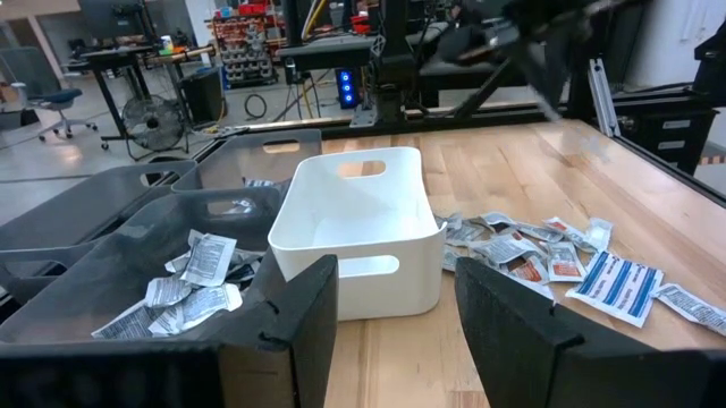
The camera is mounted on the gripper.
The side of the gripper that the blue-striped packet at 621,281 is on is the right.
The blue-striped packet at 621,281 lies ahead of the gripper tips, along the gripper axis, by 17.3 centimeters.
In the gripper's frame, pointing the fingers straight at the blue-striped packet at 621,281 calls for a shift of 20.6 centimeters right and 10.9 centimeters down.
